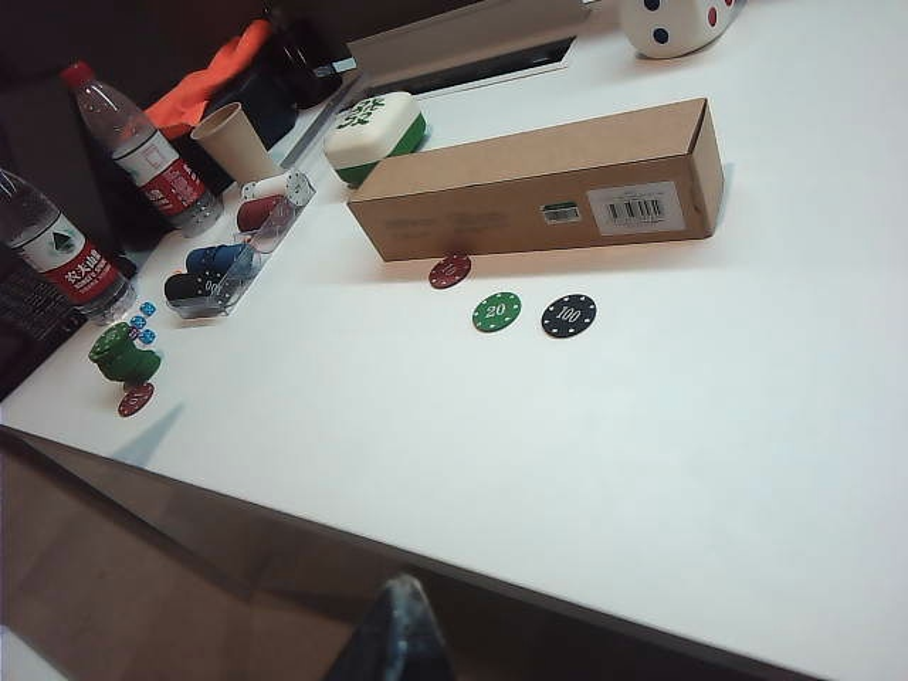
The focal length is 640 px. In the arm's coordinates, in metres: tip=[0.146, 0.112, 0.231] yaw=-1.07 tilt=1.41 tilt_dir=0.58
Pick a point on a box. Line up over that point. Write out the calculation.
Box: pixel (541, 183)
Spot straight below the gripper: below the image
Offset right in the image ≈ -0.006 m
Offset up in the image ≈ 0.367 m
Image right, in the arm's axes = (cos(yaw), sin(yaw)) = (cos(-1.07), sin(-1.07)) = (0.480, -0.877)
Image up, in the arm's axes = (-sin(yaw), cos(yaw)) = (0.877, 0.480)
Move = offset right × image right + offset up × image up = -0.006 × (0.480, -0.877) + 0.367 × (0.877, 0.480) = (0.319, 0.181) m
Goal = tip + move = (0.146, 0.112) + (0.319, 0.181) = (0.465, 0.293) m
Distance to move = √(0.319² + 0.181²) = 0.367 m
Lined up before the move (within 0.02 m)? 0.367 ≥ 0.02, so no
